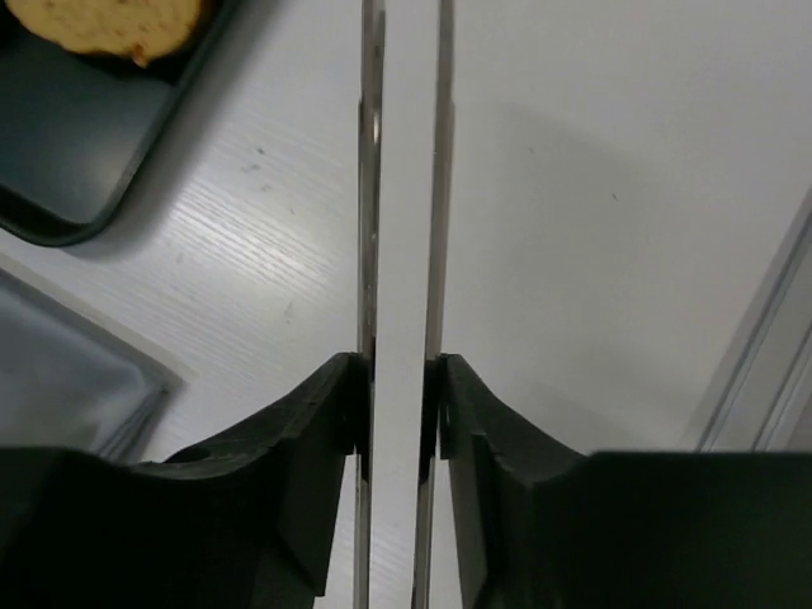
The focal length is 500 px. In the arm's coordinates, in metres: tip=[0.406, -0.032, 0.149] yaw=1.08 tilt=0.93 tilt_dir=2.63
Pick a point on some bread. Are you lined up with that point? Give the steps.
Bread: pixel (145, 31)
Going straight down, the gripper lands at: (404, 347)
Offset right in the image ≈ -0.140 m
Offset up in the image ≈ 0.171 m
Image right, in the arm's axes = (cos(yaw), sin(yaw)) = (cos(1.08), sin(1.08)) = (0.471, 0.882)
Image up, in the arm's axes = (-sin(yaw), cos(yaw)) = (-0.882, 0.471)
Move = offset right × image right + offset up × image up = -0.140 × (0.471, 0.882) + 0.171 × (-0.882, 0.471) = (-0.217, -0.043) m
Goal = tip + move = (0.406, -0.032) + (-0.217, -0.043) = (0.189, -0.075) m
Length of the move = √((-0.217)² + (-0.043)²) = 0.221 m
Lined up (within 0.02 m)? 0.221 ≥ 0.02, so no
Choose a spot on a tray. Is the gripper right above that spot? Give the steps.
Tray: pixel (83, 119)
Going straight down, the gripper lands at: (404, 347)
Offset right in the image ≈ -0.189 m
Offset up in the image ≈ 0.133 m
Image right, in the arm's axes = (cos(yaw), sin(yaw)) = (cos(1.08), sin(1.08)) = (0.471, 0.882)
Image up, in the arm's axes = (-sin(yaw), cos(yaw)) = (-0.882, 0.471)
Move = offset right × image right + offset up × image up = -0.189 × (0.471, 0.882) + 0.133 × (-0.882, 0.471) = (-0.206, -0.104) m
Goal = tip + move = (0.406, -0.032) + (-0.206, -0.104) = (0.200, -0.136) m
Length of the move = √((-0.206)² + (-0.104)²) = 0.231 m
Lined up (within 0.02 m)? 0.231 ≥ 0.02, so no
